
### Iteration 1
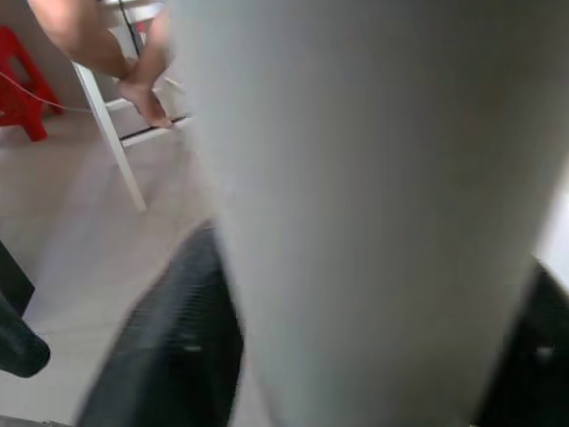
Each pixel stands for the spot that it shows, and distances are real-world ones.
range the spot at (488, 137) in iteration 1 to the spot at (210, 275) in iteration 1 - 45 millimetres.

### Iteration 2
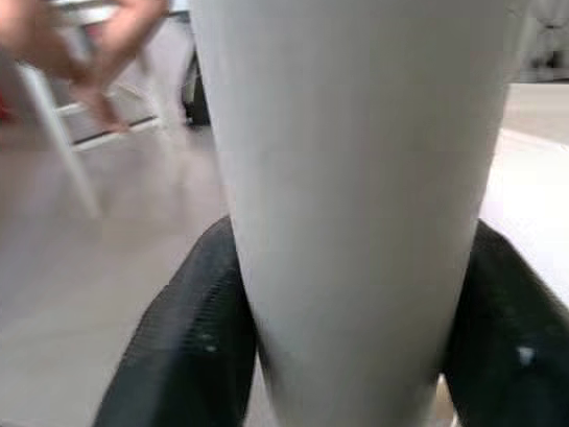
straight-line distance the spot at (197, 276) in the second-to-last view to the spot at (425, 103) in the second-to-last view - 41 millimetres.
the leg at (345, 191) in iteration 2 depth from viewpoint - 52 millimetres.
